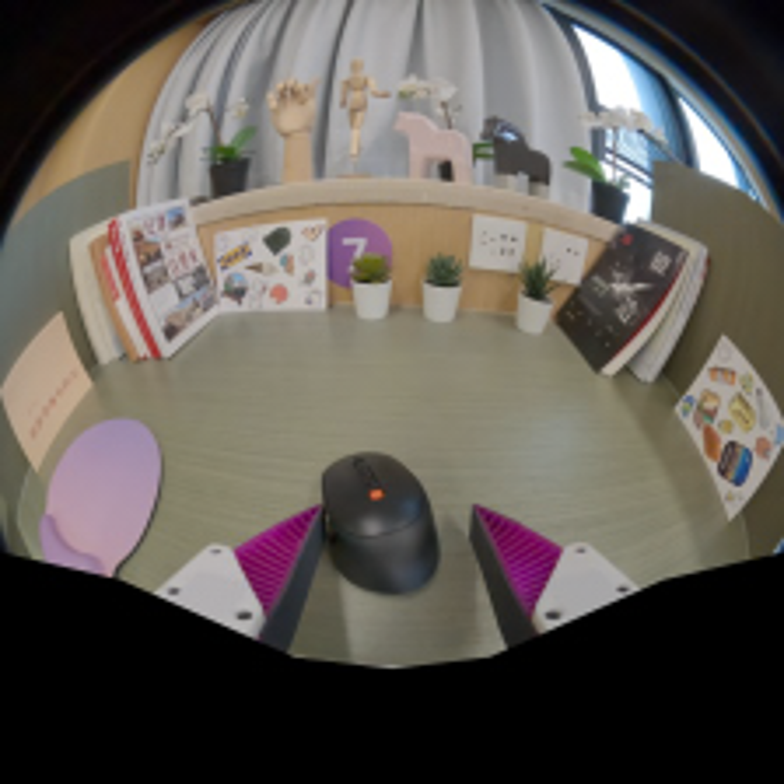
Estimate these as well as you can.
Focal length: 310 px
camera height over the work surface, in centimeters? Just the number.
19.8
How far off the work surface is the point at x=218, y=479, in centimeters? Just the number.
0.0
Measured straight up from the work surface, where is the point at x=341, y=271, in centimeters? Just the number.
6.1
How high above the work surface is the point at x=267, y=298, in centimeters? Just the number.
2.2
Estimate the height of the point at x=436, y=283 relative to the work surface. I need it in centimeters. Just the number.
5.7
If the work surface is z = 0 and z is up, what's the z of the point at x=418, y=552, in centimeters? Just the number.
4.4
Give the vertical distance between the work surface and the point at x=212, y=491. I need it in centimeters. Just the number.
0.0
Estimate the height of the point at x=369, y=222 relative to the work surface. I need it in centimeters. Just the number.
14.2
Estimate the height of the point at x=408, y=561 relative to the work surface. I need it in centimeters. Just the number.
4.2
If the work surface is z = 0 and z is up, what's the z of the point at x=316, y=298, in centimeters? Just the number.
2.0
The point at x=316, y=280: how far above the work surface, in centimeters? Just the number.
5.0
